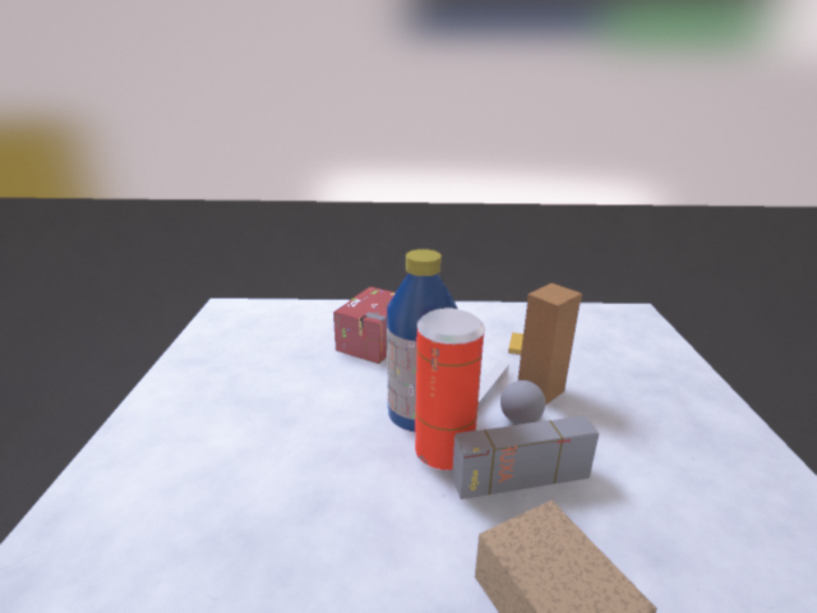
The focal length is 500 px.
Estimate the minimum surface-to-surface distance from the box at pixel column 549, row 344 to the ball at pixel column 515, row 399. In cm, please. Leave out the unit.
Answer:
1.3
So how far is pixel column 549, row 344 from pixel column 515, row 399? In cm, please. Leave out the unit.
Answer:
6.4
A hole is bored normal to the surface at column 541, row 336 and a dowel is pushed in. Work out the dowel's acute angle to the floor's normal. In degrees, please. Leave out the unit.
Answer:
90
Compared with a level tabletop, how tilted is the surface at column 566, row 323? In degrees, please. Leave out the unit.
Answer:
90
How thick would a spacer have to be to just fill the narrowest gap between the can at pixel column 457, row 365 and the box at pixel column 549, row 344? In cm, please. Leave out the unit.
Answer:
9.6
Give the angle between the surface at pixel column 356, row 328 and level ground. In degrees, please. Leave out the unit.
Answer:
90
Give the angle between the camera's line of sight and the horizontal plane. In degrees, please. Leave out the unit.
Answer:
26
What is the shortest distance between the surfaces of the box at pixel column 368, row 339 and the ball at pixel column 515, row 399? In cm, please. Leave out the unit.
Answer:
15.3
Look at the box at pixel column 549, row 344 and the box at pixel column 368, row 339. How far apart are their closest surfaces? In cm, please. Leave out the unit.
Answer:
15.6
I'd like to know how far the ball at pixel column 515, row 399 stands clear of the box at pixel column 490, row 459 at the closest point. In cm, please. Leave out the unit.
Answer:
3.9
